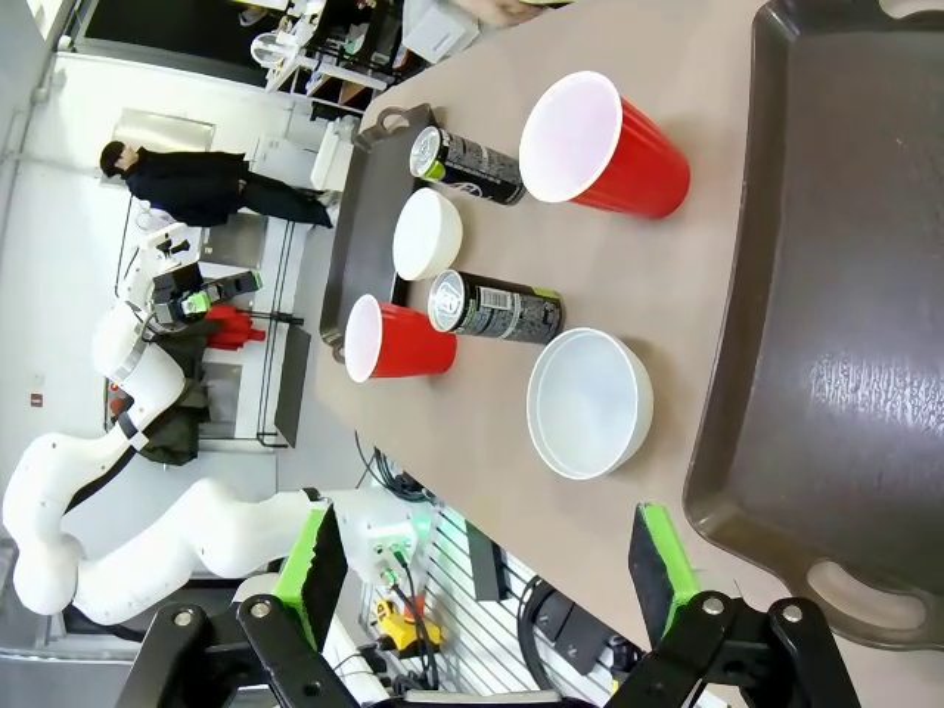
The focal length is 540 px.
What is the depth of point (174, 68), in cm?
321.0
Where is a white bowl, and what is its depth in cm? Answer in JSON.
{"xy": [587, 387], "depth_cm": 43.2}
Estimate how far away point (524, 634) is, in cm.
66.8
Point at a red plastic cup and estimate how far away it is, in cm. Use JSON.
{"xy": [595, 154], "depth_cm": 32.3}
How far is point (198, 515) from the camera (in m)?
0.752
